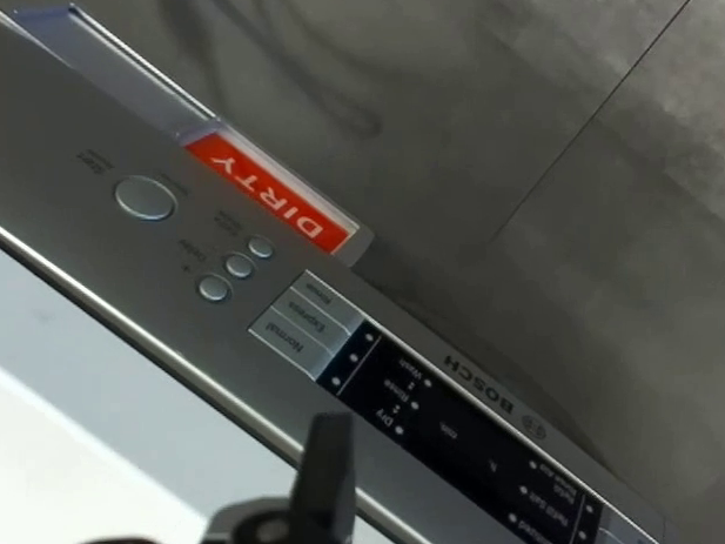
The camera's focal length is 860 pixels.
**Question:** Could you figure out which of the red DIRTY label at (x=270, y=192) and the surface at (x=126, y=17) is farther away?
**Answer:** The surface at (x=126, y=17).

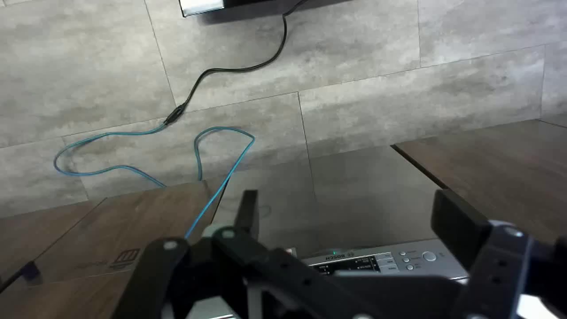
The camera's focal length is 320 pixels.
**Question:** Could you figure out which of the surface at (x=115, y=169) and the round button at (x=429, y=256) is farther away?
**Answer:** The surface at (x=115, y=169).

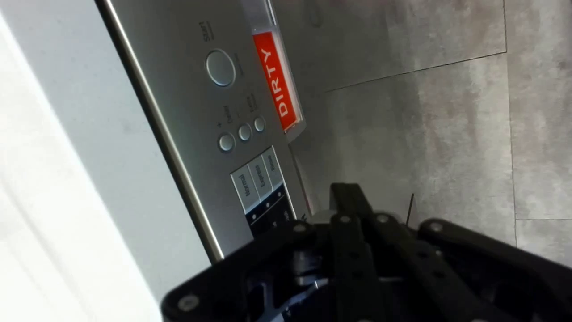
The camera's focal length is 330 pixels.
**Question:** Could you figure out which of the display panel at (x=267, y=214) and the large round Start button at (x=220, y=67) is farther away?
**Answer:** The display panel.

